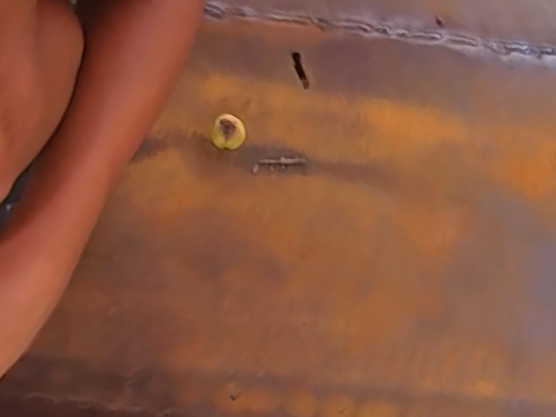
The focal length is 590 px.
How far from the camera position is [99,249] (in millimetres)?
579

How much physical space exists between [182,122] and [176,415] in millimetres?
294

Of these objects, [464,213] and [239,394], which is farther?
[464,213]

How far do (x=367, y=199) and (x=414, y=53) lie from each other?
0.172 metres

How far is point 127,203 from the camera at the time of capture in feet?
1.958

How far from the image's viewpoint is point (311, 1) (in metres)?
0.658

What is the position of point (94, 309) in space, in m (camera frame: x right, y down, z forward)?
(-0.174, 0.096, 0.561)

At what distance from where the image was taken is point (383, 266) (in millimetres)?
576

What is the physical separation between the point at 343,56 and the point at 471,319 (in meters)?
0.307

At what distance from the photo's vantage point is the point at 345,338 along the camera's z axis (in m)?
0.548

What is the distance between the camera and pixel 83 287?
56.7 cm

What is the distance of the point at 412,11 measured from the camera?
0.652 metres

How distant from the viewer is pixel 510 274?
0.561 metres

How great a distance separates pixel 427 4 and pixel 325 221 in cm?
27.7

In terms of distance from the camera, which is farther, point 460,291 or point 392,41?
point 392,41

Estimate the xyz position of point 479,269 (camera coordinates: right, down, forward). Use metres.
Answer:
(0.198, 0.061, 0.566)

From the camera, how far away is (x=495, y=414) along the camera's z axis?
51.8 centimetres

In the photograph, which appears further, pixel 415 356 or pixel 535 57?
pixel 535 57

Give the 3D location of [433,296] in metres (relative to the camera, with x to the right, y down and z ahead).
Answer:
(0.152, 0.086, 0.561)

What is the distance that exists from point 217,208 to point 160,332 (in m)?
0.133

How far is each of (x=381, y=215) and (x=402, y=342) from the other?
0.129m
